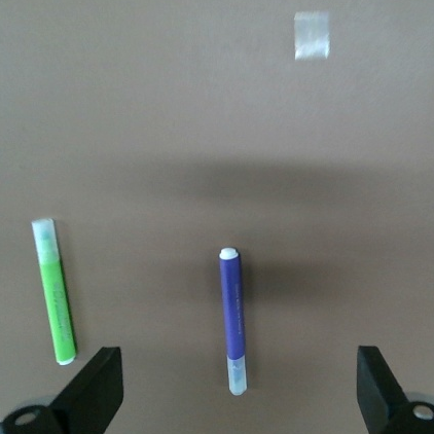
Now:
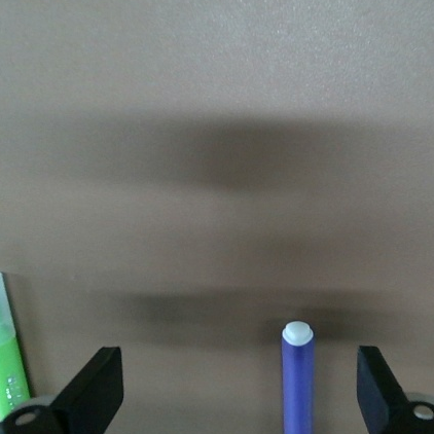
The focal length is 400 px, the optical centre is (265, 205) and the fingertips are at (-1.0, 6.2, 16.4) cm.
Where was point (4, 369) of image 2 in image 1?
[52, 278]
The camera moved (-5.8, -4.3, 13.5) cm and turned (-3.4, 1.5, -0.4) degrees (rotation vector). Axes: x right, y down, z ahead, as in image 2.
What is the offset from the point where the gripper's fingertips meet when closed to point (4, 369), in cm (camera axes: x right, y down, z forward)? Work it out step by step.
Same point in image 1: (52, 278)
Lens distortion: small
Corrected for the turn = (52, 278) rotated by (3.4, -1.5, 0.4) degrees = (40, 253)
Disparity in y = 253 - 369 = -116 px
Pixels from centre = 253 - 205 = 48 px
Depth = (focal length * move down - pixels from centre * move ahead) / disparity = (400 * (-4.3) - 48 * 13.5) / (-116) = (-1720 - 648) / (-116) = -2368 / (-116) = 20.4 cm
Right of the camera ≈ -13.5 cm
Down from the camera ≈ 8.5 cm
Offset = (right, down, depth) - fingertips = (-13.5, 8.5, 20.4) - (-1.0, 6.2, 16.4) = (-12.5, 2.3, 4.0) cm
Between the fingers? no
